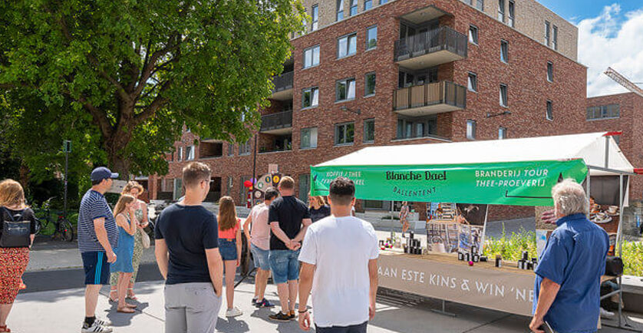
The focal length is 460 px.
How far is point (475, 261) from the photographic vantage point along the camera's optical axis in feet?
22.6

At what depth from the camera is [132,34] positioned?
44.7ft

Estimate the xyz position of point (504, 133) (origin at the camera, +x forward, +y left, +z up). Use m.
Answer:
(29.64, -11.91, 2.14)

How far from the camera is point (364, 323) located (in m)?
3.22

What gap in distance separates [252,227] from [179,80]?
32.6 ft

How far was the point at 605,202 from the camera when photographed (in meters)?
7.82

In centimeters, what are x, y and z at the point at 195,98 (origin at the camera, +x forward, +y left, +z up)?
(1599, 423, 227)

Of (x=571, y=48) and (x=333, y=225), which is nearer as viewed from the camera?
(x=333, y=225)

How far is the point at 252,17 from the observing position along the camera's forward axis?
52.0 ft

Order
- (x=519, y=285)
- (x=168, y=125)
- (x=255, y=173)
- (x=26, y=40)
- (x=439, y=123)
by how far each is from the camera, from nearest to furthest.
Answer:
(x=519, y=285) → (x=26, y=40) → (x=168, y=125) → (x=439, y=123) → (x=255, y=173)

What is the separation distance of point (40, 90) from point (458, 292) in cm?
1238

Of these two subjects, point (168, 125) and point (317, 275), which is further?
point (168, 125)

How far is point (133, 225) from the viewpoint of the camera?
6.86 meters

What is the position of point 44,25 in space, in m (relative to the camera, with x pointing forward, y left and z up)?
(13.36, 7.62, 3.87)

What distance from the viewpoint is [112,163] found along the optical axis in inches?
658

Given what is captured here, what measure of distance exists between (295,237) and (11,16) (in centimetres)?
1200

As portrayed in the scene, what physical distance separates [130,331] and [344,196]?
13.2 feet

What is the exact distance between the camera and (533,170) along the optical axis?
20.2ft

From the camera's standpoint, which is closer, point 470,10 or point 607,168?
point 607,168

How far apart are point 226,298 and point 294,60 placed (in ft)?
99.3

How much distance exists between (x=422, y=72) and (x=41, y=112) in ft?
67.4

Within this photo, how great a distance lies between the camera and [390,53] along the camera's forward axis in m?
28.1

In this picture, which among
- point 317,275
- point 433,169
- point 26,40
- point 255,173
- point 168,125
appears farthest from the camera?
point 255,173
